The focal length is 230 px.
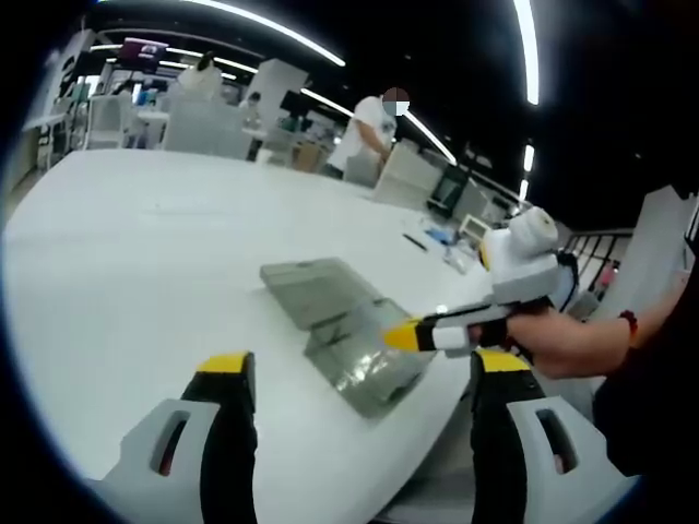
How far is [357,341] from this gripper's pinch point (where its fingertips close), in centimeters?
15.2

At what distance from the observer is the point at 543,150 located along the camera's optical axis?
2864 mm

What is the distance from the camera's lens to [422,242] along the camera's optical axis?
3.138 feet

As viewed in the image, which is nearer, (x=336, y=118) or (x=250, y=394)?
(x=250, y=394)

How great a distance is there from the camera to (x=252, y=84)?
3.732 meters

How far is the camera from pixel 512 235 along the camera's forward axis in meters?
0.159

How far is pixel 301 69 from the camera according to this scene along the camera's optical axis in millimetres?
3997

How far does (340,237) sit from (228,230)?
0.298 m

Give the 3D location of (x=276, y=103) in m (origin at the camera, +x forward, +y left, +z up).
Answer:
(4.192, 1.860, 3.385)

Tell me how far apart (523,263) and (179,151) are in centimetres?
120.9

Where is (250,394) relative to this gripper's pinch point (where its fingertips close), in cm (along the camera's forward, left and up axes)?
(-4.9, 4.2, -0.7)

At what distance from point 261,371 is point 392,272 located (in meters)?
0.416

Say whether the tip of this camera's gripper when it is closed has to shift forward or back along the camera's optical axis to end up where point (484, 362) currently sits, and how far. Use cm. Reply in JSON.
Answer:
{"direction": "back", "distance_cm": 3.5}

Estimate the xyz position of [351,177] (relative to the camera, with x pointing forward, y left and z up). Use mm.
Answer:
(1647, 62, 561)

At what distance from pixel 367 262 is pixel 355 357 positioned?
1.085 ft

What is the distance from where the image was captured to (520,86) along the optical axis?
1873 millimetres

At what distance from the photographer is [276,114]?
430.1cm

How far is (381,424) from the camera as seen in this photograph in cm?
20.5

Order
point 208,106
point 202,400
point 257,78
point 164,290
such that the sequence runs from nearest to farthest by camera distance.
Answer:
point 202,400, point 164,290, point 208,106, point 257,78

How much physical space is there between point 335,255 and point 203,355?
0.361 m

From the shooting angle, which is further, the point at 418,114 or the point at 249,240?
the point at 418,114

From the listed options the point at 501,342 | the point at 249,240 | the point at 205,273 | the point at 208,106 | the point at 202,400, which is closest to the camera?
the point at 202,400

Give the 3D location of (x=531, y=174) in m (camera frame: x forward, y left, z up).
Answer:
(3.941, -3.849, 1.786)

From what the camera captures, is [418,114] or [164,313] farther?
[418,114]

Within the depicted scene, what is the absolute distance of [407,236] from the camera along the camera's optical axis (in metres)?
0.910

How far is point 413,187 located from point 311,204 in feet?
3.057

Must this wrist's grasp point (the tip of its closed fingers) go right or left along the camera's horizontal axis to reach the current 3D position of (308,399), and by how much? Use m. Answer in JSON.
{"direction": "left", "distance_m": 0.050}
